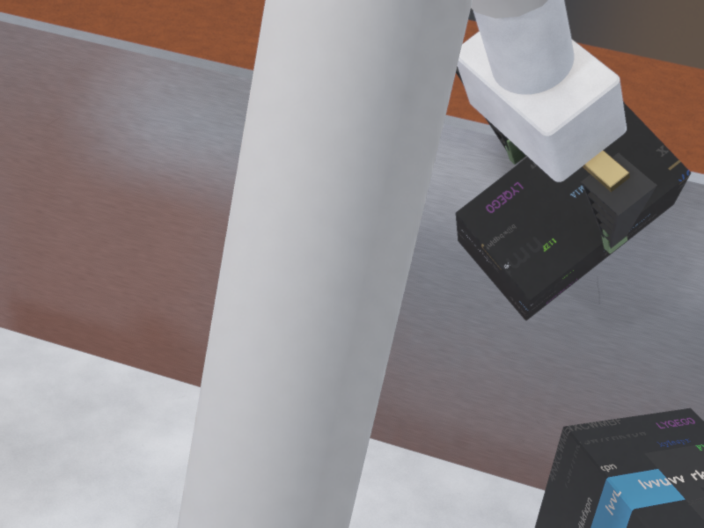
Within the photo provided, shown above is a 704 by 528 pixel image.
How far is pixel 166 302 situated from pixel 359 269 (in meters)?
0.707

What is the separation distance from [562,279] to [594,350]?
0.582 ft

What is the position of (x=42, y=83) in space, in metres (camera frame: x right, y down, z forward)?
(-0.267, -0.156, 0.901)

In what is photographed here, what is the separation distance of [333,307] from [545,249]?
16.81 inches

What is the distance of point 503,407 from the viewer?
90.5 cm

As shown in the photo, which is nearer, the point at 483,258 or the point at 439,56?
the point at 439,56

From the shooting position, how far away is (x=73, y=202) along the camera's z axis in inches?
37.30

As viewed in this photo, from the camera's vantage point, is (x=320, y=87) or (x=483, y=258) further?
(x=483, y=258)

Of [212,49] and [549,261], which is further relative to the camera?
[212,49]

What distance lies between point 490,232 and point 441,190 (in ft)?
0.473

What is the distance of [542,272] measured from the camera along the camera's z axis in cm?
68.4

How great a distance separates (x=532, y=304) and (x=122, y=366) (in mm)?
297

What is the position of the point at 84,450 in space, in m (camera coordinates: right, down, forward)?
(-0.172, 0.120, 0.674)

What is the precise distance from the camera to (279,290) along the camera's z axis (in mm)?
282

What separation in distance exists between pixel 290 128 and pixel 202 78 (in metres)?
0.604

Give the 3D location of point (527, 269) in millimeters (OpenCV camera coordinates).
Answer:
(115, 4, 686)

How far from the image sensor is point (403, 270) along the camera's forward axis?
295mm

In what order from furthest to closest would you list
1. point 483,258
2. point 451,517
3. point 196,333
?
point 196,333
point 483,258
point 451,517

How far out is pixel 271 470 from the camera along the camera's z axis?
300mm

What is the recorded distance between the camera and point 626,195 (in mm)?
601

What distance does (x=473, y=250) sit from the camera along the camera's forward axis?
733 mm

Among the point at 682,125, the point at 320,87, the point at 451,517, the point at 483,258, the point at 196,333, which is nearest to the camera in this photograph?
the point at 320,87

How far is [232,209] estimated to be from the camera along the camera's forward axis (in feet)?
0.970
